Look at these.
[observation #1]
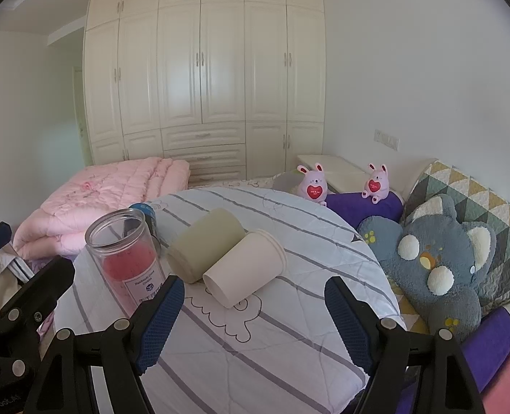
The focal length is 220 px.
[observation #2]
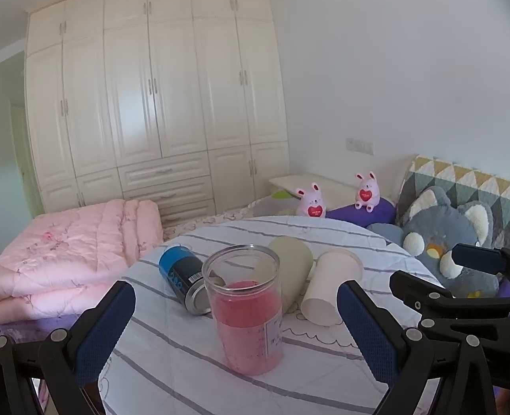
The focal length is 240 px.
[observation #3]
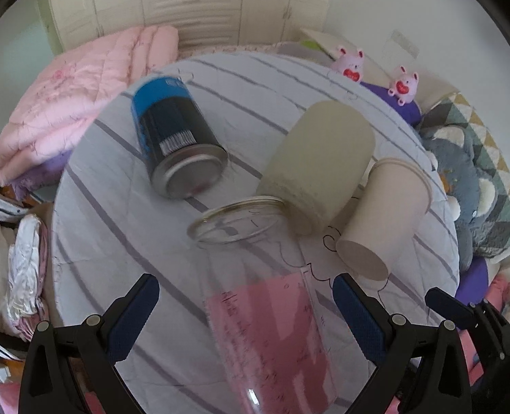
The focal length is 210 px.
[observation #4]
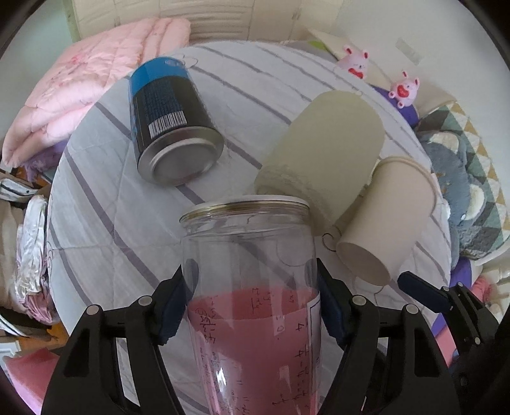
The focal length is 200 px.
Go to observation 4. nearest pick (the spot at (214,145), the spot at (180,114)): spot at (180,114)
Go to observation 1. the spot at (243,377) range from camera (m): 0.171
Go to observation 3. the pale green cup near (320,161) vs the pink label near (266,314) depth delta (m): 0.048
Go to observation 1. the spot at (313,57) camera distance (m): 1.756
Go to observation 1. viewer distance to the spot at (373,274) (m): 0.295
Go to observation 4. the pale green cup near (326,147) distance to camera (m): 0.110
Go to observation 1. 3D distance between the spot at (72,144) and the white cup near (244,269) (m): 3.760
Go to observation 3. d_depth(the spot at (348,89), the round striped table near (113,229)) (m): 0.147
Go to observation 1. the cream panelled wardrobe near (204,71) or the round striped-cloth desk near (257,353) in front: round striped-cloth desk
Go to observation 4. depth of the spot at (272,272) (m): 0.073
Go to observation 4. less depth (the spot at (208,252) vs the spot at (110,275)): spot at (208,252)
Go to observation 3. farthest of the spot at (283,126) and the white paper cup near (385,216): spot at (283,126)
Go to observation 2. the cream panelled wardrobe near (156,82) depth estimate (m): 1.709
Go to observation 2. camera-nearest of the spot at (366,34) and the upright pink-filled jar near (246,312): upright pink-filled jar near (246,312)
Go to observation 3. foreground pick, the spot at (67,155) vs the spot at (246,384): spot at (246,384)
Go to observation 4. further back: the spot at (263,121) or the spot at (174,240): spot at (263,121)
